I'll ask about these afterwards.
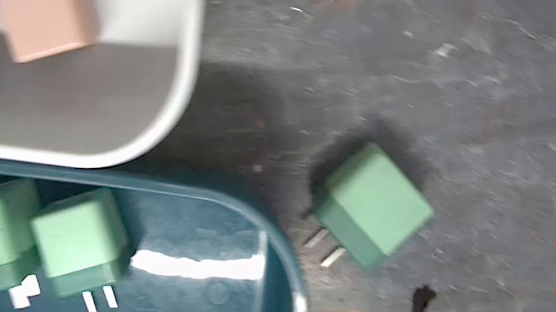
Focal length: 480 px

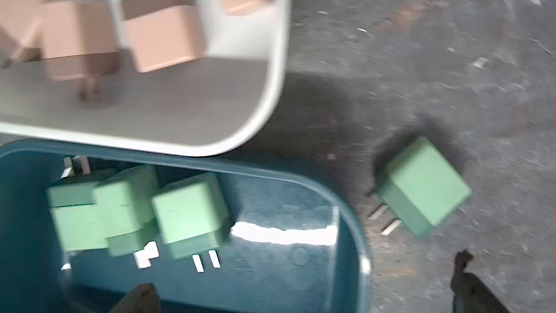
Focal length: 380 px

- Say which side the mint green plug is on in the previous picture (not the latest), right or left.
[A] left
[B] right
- B
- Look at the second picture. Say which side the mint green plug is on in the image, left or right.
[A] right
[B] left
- A
